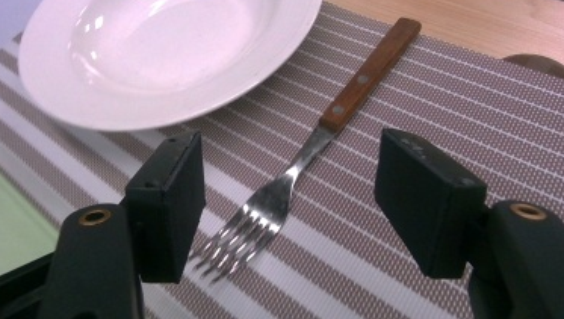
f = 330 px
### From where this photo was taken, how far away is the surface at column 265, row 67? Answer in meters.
The distance between the lens and the surface at column 265, row 67 is 0.179 meters.

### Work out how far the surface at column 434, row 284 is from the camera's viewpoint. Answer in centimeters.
From where the picture was taken, the surface at column 434, row 284 is about 15.1 centimeters away.

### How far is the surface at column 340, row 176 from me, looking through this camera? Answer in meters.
The z-distance from the camera to the surface at column 340, row 176 is 0.183 meters.

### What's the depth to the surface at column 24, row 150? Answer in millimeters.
The depth of the surface at column 24, row 150 is 219 millimeters.

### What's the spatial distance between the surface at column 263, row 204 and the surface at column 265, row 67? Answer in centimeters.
The surface at column 263, row 204 and the surface at column 265, row 67 are 7.5 centimeters apart.

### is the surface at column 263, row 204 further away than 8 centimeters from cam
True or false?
true

